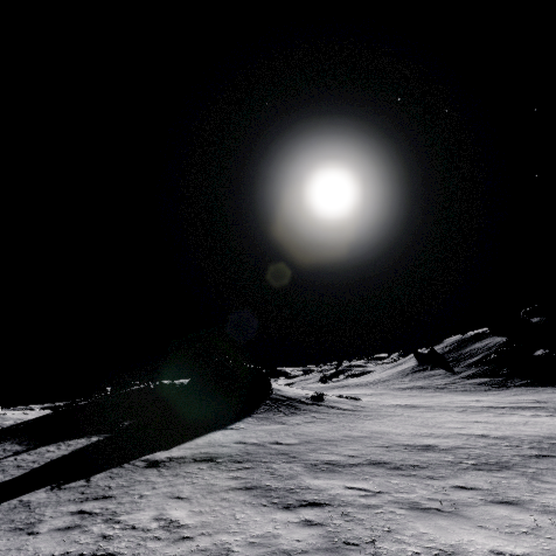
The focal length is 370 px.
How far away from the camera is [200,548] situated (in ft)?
19.9

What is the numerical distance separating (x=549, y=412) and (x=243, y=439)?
2019 centimetres

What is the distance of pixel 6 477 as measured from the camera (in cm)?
1345

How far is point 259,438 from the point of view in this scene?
16.1m

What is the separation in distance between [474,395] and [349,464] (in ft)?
110

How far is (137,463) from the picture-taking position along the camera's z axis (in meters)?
13.4

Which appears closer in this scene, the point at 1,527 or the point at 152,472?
the point at 1,527

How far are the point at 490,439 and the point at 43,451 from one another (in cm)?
1998

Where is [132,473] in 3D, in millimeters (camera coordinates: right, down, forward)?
(-4921, 6677, 12036)

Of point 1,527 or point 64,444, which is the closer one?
point 1,527

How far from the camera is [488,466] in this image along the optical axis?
34.1 ft

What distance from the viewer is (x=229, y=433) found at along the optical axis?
57.6ft

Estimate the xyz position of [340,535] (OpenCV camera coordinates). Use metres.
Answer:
(1.08, 4.53, 6.31)

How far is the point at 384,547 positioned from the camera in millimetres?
5799

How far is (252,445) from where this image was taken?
1475cm

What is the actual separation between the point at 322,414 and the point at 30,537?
1792 centimetres

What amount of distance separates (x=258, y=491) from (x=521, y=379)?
4448 cm

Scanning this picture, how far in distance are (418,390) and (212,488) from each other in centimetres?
4253

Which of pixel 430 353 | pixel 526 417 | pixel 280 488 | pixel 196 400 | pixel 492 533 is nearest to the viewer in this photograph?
pixel 492 533

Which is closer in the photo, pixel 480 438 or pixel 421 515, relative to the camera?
pixel 421 515

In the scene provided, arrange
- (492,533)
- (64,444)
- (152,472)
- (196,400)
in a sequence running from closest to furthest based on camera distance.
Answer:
1. (492,533)
2. (152,472)
3. (64,444)
4. (196,400)

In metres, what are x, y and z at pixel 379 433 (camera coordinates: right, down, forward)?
(4.38, 6.93, 16.16)

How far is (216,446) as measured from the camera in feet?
49.1
